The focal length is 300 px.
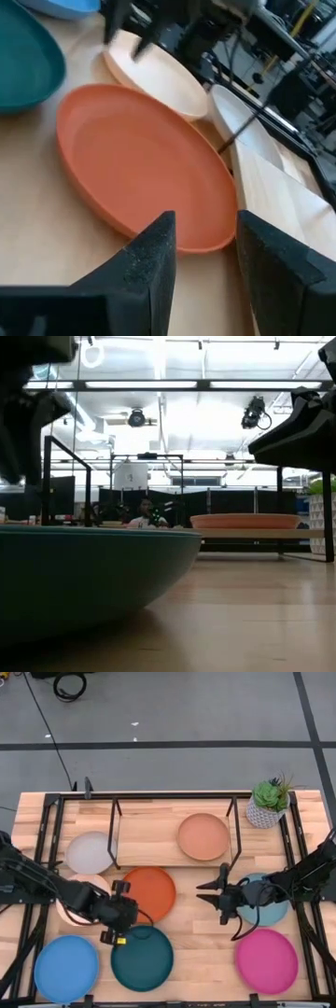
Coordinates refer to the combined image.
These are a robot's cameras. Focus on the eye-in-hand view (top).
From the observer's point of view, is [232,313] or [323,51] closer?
[232,313]

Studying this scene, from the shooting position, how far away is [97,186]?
0.829 ft

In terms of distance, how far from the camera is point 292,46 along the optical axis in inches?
38.92

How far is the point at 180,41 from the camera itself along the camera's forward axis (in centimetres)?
56.7

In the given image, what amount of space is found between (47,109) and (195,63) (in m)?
0.365

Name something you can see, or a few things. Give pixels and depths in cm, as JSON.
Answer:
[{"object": "orange plate", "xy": [141, 163], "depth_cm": 30.8}]

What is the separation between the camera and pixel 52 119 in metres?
0.280

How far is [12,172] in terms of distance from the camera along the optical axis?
220 mm

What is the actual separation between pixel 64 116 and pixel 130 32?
12.54 inches

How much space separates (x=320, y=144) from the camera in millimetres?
4009

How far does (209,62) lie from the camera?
630mm

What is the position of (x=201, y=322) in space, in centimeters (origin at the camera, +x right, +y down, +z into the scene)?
(2.6, 11.8, 22.9)

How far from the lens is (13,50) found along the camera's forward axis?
0.962 ft

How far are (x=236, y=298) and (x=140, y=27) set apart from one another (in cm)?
45.7

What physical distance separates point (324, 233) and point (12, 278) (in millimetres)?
352

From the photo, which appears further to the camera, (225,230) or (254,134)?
(254,134)

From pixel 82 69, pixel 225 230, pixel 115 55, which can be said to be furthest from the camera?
pixel 115 55

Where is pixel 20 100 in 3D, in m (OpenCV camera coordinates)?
(-0.122, -0.056, 0.257)
